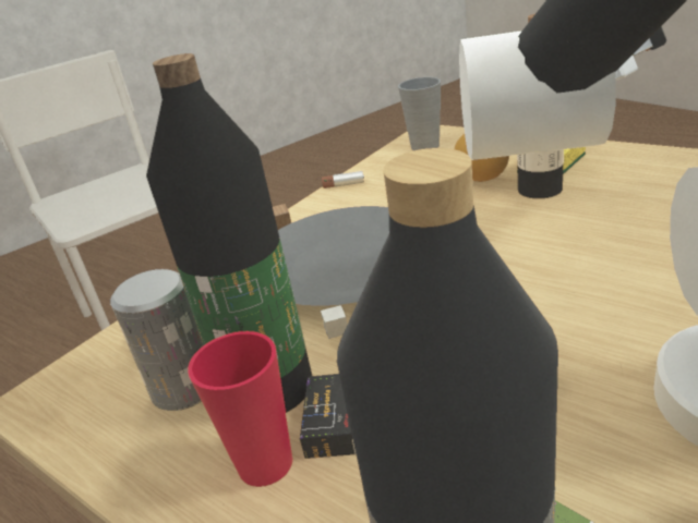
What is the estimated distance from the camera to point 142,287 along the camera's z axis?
557 millimetres

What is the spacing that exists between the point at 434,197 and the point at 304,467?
0.365 metres

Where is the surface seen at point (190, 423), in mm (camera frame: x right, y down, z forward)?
(-146, 149, 575)

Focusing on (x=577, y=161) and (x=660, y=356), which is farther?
(x=577, y=161)

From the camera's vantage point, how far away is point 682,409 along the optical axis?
467 millimetres

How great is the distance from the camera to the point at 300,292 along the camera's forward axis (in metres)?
0.718

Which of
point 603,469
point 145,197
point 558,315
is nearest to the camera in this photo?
point 603,469

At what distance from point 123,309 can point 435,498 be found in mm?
374

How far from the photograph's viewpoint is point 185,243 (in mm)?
476

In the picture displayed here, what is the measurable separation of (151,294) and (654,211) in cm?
60.1

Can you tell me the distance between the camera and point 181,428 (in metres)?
0.571

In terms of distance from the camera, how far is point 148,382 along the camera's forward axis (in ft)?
1.891

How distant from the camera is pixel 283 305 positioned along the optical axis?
52.8 centimetres

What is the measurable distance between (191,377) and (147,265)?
221.8 centimetres

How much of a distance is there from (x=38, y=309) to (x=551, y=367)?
8.160ft

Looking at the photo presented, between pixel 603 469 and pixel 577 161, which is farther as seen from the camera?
pixel 577 161

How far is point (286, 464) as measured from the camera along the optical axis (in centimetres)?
50.3

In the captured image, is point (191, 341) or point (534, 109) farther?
point (191, 341)

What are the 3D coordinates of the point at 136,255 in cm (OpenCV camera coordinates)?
(-89.5, -2.5, 264.4)

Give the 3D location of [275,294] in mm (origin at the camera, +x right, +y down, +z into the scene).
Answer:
(-61, 27, 517)

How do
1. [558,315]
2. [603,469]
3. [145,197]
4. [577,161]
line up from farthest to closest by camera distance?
[145,197] > [577,161] > [558,315] > [603,469]

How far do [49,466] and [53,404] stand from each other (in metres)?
0.088

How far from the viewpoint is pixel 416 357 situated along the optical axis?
0.218 m
